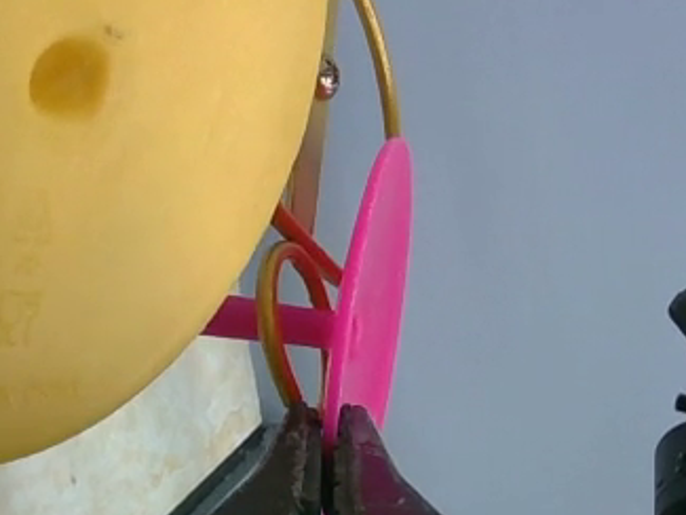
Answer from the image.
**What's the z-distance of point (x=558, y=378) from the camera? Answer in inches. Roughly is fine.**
30 in

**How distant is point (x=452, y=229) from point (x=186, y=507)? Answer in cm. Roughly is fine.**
35 cm

